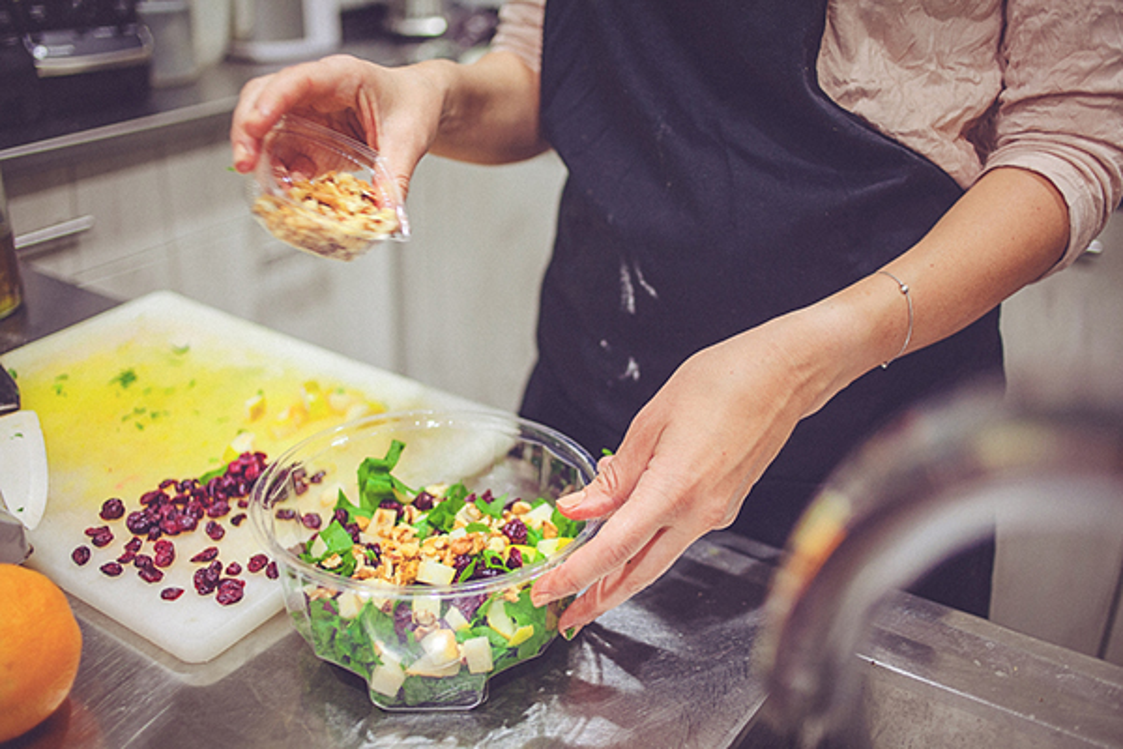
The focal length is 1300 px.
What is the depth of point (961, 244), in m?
0.668
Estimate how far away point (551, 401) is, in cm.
94.4
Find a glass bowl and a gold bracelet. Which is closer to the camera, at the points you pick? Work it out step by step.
Glass bowl: at (437, 613), depth ≈ 58.8 cm
Gold bracelet: at (910, 317), depth ≈ 65.8 cm
Compare the depths: 58.8 < 65.8
Closer: glass bowl
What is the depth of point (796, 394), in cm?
62.4
